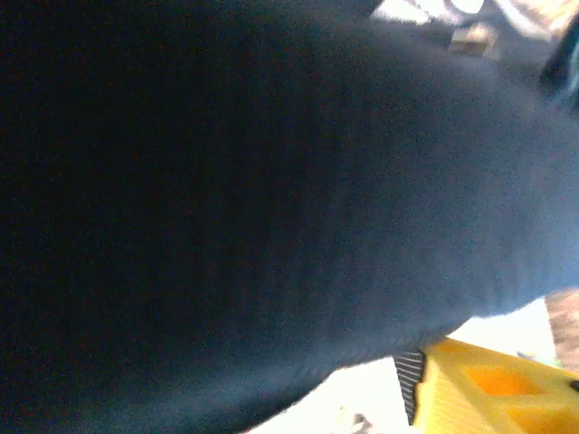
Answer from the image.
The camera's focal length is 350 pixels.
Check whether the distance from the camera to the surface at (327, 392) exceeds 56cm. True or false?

false

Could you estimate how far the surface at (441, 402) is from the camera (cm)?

6.9cm

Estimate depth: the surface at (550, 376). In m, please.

0.065m

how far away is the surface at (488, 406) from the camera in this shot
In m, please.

0.057m

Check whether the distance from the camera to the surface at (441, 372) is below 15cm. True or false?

true

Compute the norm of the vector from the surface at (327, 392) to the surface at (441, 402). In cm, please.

18.3cm

